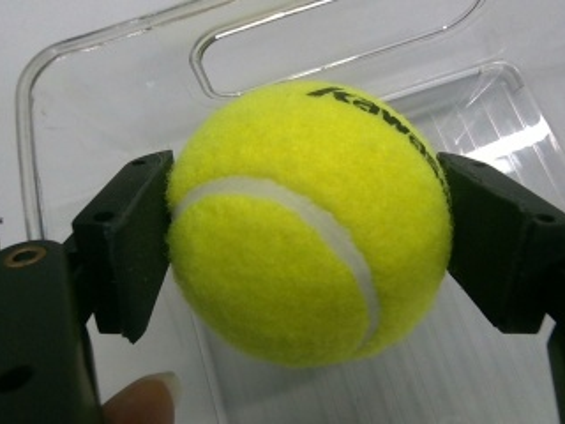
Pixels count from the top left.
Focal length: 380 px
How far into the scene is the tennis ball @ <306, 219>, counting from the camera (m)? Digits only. 0.076
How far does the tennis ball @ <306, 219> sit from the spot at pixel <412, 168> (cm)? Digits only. 2.7
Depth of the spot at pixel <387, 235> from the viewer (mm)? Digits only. 79
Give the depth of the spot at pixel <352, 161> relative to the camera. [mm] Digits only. 78
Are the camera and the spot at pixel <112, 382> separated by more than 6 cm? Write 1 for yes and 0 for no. 1
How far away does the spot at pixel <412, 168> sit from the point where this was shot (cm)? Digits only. 8.4
